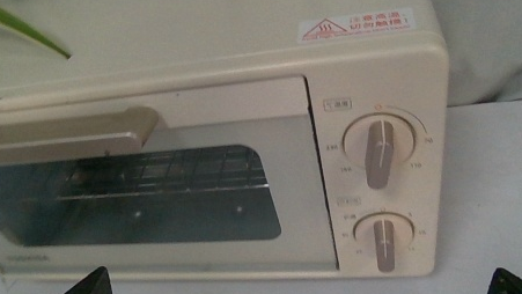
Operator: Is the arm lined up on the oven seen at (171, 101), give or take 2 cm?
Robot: no
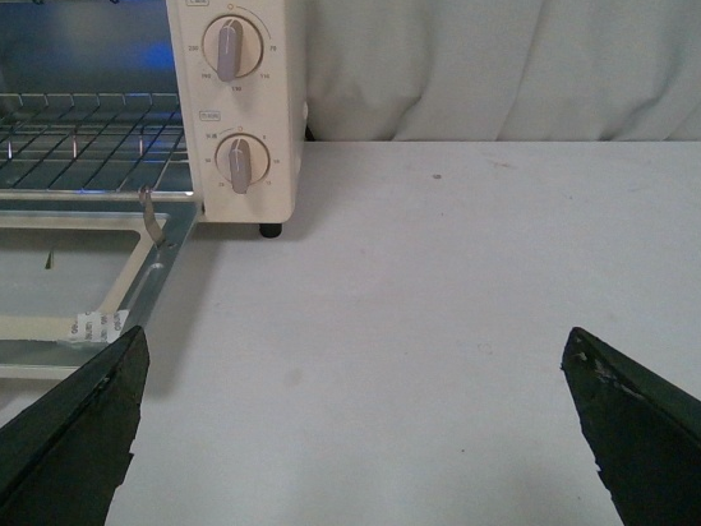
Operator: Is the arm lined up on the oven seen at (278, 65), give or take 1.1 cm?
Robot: no
